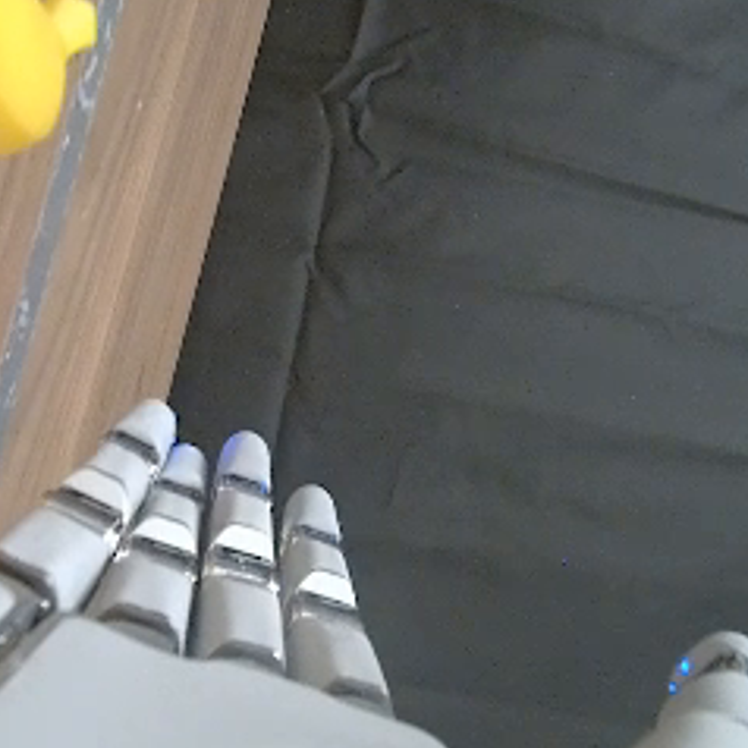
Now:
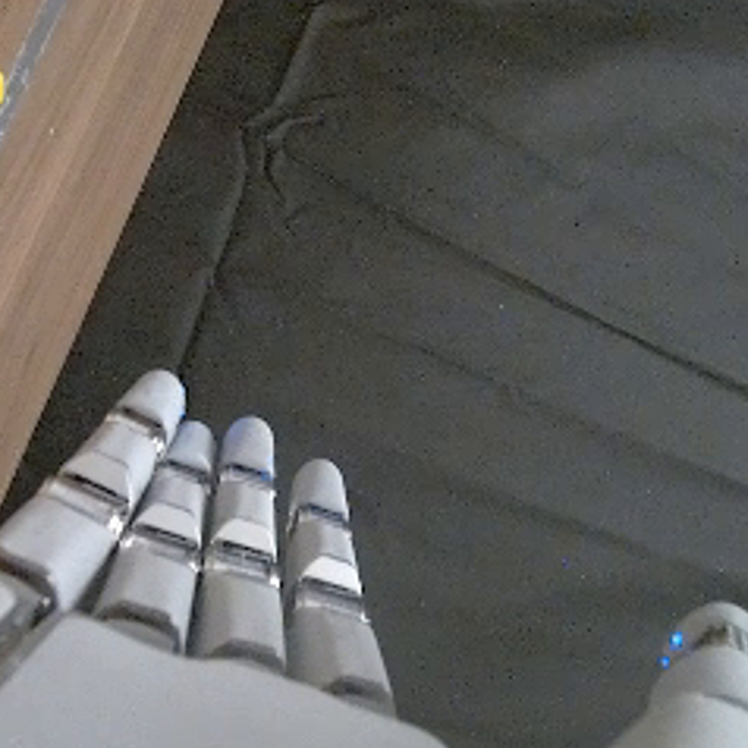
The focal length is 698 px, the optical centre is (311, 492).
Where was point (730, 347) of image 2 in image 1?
out of view
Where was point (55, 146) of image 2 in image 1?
[143, 125]
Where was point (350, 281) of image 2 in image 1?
[464, 236]
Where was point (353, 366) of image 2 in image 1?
[481, 329]
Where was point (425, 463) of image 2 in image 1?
[581, 423]
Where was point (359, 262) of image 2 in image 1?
[471, 212]
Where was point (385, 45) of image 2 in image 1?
out of view
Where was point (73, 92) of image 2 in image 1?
[156, 58]
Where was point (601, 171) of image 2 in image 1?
[736, 50]
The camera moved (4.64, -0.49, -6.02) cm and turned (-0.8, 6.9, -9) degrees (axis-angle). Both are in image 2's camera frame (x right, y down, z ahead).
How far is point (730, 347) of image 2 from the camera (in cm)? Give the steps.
In image 1: out of view, so can't triangulate
Depth by eye ≈ 67.2 cm
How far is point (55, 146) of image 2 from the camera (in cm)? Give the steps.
In image 1: (143, 125)
Lens distortion: small, but non-square pixels can throw off triangulation
Depth by eye ≈ 37.1 cm
